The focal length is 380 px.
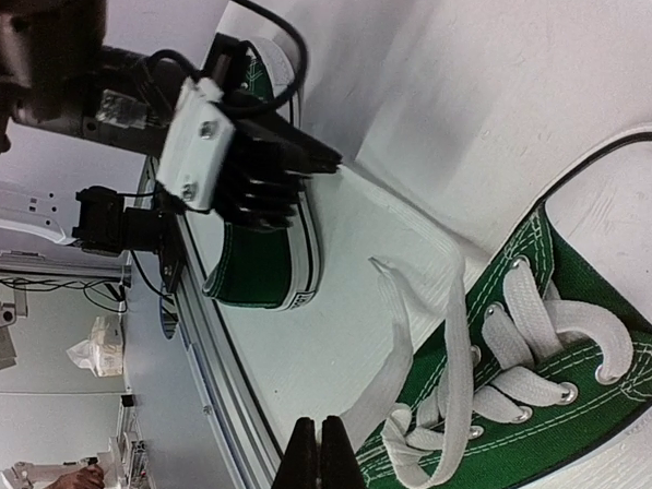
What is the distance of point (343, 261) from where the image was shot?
24.8 centimetres

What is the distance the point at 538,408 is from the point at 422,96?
0.570 feet

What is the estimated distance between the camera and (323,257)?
0.865ft

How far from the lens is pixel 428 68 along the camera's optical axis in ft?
0.656

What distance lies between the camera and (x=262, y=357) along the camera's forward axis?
320mm

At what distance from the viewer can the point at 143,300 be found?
632mm

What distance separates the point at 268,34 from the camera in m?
0.365

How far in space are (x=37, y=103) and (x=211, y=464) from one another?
40.6 centimetres

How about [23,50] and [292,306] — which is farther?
[292,306]

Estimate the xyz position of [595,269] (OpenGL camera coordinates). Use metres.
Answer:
(0.081, -0.008, -0.094)

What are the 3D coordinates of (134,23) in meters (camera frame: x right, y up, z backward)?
(-0.297, 0.344, -0.465)

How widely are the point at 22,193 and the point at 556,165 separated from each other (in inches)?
20.06

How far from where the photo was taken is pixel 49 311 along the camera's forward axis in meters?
1.226

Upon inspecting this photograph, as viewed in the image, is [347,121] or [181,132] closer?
[181,132]

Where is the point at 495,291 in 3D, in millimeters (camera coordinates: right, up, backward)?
(60, -17, -123)

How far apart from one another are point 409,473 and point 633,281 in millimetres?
93

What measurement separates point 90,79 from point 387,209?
0.183 metres

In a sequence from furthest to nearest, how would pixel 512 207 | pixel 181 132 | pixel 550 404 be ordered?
pixel 512 207
pixel 181 132
pixel 550 404

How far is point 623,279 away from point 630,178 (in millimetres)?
30

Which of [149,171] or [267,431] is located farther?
[149,171]

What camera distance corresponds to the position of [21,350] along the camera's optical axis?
1.179 metres

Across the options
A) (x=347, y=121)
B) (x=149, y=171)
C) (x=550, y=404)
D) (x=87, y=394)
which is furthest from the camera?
(x=87, y=394)

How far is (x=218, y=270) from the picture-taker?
233 millimetres
